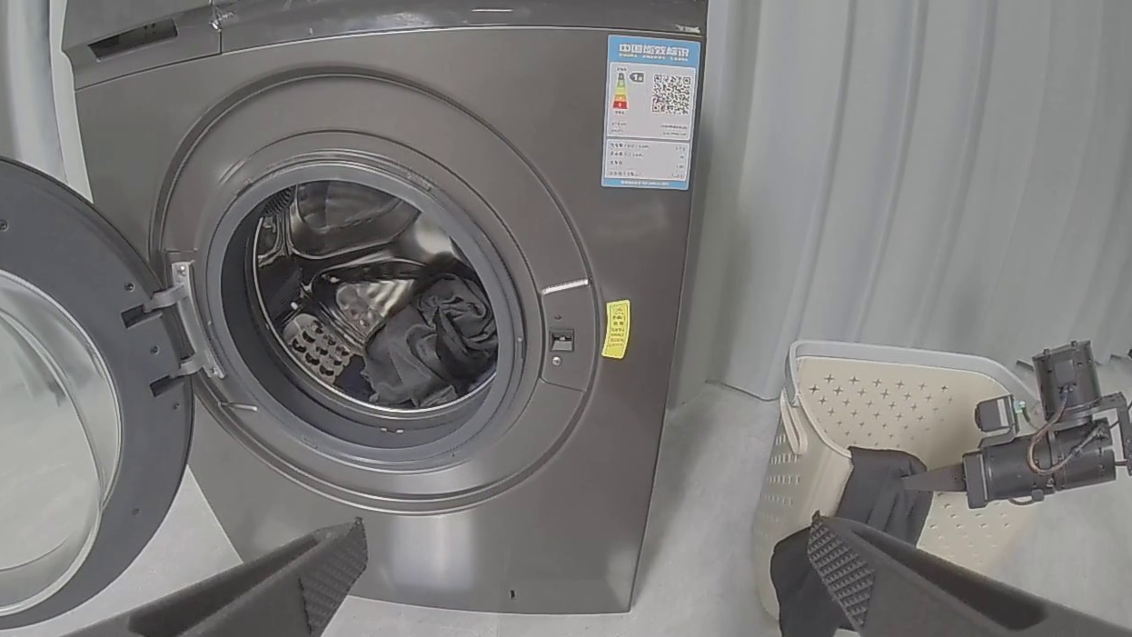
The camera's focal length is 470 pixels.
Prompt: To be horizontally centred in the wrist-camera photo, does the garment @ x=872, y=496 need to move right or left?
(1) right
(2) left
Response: 2

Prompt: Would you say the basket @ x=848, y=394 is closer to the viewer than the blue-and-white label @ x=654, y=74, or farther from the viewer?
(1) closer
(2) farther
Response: 2

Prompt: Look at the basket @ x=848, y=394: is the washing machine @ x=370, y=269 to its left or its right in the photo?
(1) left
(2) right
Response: 1

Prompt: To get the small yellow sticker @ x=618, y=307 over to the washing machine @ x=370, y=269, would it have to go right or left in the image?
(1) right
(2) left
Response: 2

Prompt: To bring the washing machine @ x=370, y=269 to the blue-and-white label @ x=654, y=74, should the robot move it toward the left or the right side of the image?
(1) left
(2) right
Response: 2

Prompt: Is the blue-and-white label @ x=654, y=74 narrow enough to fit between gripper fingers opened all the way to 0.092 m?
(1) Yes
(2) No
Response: 1

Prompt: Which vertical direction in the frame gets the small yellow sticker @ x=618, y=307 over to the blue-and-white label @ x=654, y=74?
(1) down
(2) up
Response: 2

